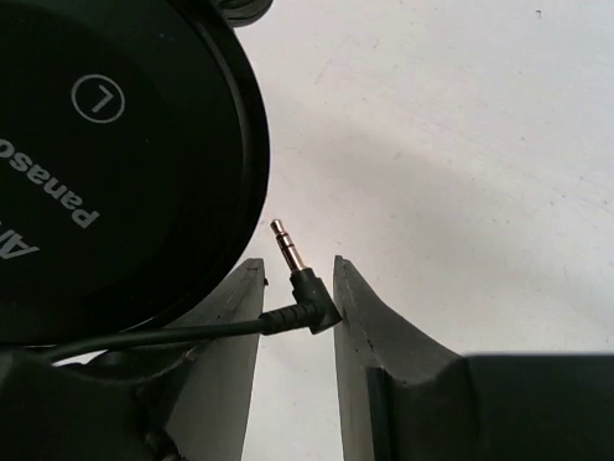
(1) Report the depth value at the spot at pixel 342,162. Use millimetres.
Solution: approximately 390 millimetres
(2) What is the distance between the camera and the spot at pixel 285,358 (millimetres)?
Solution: approximately 329 millimetres
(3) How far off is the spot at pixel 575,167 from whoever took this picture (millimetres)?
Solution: approximately 327 millimetres
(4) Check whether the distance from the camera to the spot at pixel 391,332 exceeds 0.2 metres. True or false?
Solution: false
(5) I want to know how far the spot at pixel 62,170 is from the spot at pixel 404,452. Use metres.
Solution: approximately 0.082 metres
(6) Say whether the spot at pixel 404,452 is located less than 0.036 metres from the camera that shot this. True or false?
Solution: false
